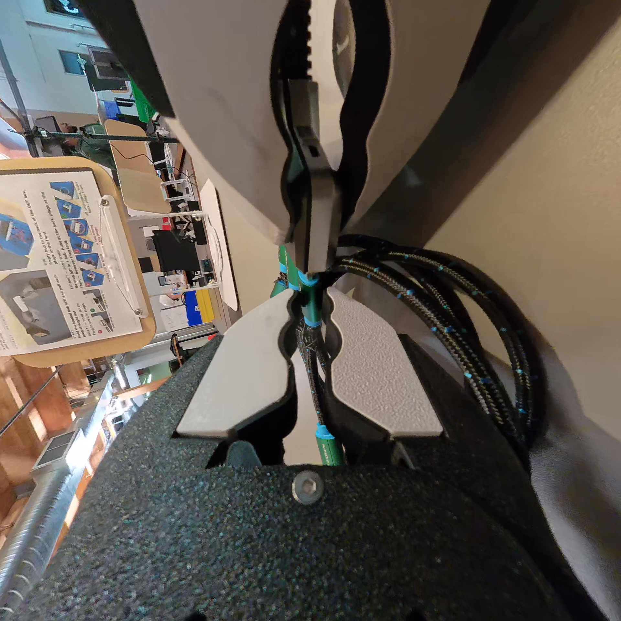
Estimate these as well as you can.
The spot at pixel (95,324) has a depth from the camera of forty-eight centimetres.
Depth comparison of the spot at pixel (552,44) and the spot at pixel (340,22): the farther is the spot at pixel (340,22).
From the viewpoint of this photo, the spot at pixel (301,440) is thirty-two centimetres away.
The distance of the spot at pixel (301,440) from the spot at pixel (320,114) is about thirty-two centimetres.
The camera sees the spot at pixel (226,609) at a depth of four centimetres.
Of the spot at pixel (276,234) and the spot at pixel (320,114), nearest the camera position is the spot at pixel (276,234).
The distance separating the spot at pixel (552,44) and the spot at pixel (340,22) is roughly six centimetres.
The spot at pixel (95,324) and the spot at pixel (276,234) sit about fifty-four centimetres from each other.
